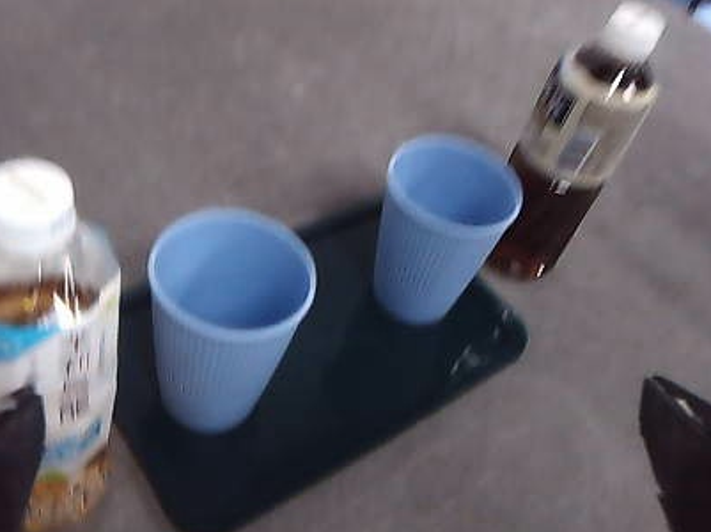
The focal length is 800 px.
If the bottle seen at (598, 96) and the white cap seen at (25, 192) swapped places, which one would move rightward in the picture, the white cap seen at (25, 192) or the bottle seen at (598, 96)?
the white cap
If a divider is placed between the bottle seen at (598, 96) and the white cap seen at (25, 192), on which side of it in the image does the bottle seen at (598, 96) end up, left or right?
right
